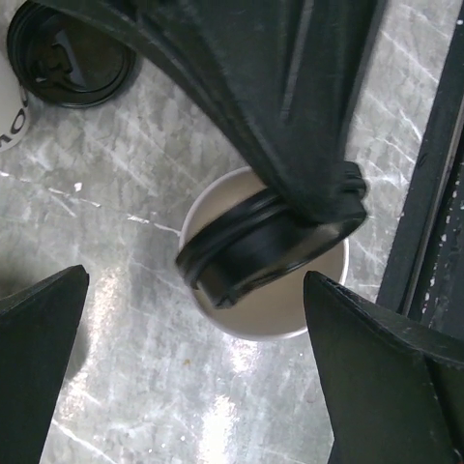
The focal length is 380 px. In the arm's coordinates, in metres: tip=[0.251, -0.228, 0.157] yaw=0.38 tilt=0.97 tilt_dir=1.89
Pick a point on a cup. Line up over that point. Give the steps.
Cup: pixel (271, 313)
Spot straight below the gripper: (193, 279)
Error right in the image: about 0.043 m
Error up in the image: about -0.019 m
Image right, in the arm's axes = (cos(yaw), sin(yaw)) = (cos(0.38), sin(0.38)) = (0.929, 0.371)
Image up, in the arm's axes = (-sin(yaw), cos(yaw)) = (-0.371, 0.929)
Move = error right * image right + error up * image up = 0.043 * (0.929, 0.371) + (-0.019) * (-0.371, 0.929) = (0.047, -0.002) m
New position = tip + move = (0.251, -0.228) + (0.047, -0.002) = (0.298, -0.230) m
Distance to move = sqrt(0.047^2 + (-0.002)^2) = 0.047 m
Lined up before the move (within 0.02 m)? 0.047 >= 0.02, so no
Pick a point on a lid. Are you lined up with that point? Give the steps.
Lid: pixel (65, 60)
Spot straight below the gripper: (193, 279)
Error right in the image: about -0.093 m
Error up in the image: about 0.158 m
Image right, in the arm's axes = (cos(yaw), sin(yaw)) = (cos(0.38), sin(0.38)) = (0.929, 0.371)
Image up, in the arm's axes = (-sin(yaw), cos(yaw)) = (-0.371, 0.929)
Move = error right * image right + error up * image up = -0.093 * (0.929, 0.371) + 0.158 * (-0.371, 0.929) = (-0.145, 0.112) m
New position = tip + move = (0.251, -0.228) + (-0.145, 0.112) = (0.106, -0.116) m
Distance to move = sqrt((-0.145)^2 + 0.112^2) = 0.183 m
Lined up (within 0.02 m)? 0.183 >= 0.02, so no
